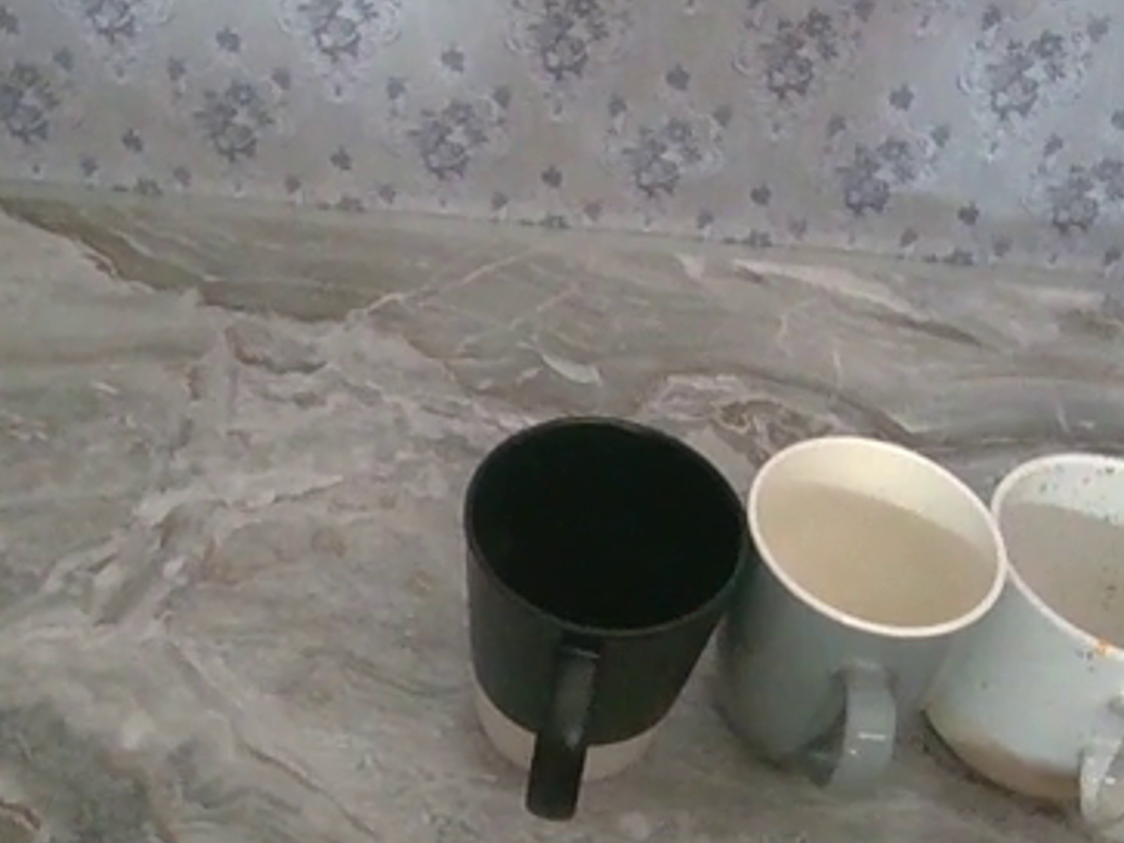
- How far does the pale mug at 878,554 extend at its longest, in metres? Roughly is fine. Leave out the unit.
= 0.11
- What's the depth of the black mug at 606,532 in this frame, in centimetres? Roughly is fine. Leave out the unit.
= 42
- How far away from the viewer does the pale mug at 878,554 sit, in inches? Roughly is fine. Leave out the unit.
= 16
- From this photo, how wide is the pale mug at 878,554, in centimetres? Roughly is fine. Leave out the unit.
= 6
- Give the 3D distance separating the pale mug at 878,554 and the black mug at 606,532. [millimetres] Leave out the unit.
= 91
